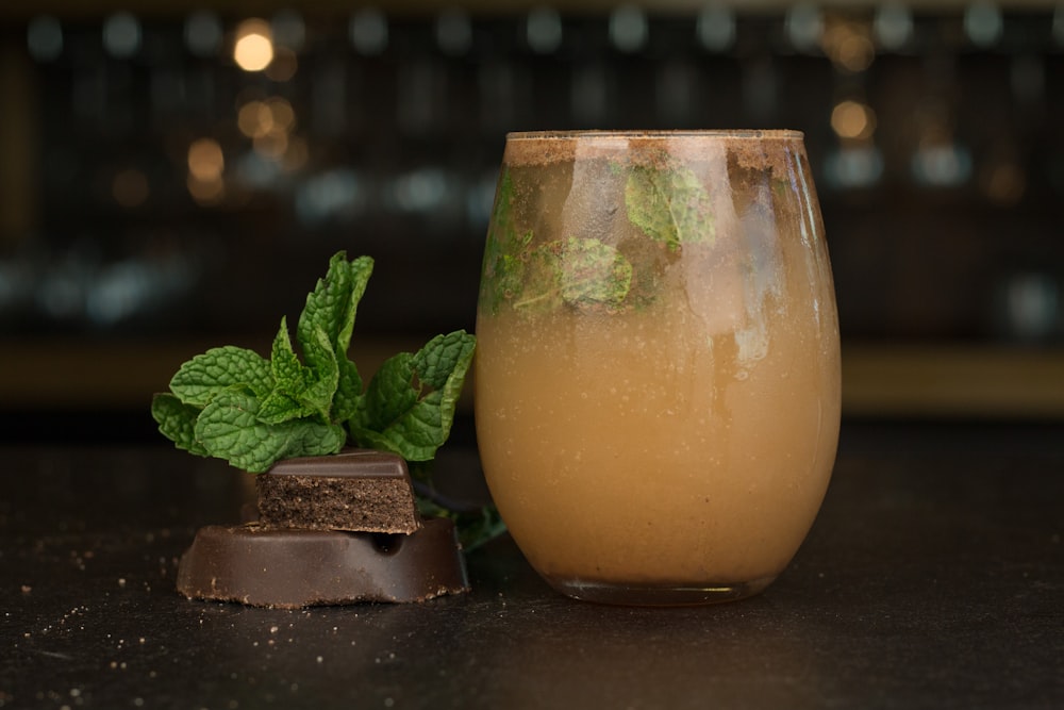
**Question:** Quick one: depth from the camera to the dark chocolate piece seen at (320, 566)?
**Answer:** I'd say 58.4 centimetres.

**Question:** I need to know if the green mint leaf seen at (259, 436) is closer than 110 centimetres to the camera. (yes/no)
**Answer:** yes

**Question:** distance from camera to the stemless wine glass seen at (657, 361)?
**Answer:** Roughly 56.5 centimetres.

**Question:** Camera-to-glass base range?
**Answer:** Its depth is about 58.3 centimetres.

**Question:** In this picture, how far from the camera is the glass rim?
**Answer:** It's 56.9 centimetres away.

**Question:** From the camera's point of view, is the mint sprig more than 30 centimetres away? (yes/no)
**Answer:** yes

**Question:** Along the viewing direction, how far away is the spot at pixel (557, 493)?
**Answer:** The camera is 57.9 centimetres from the spot at pixel (557, 493).

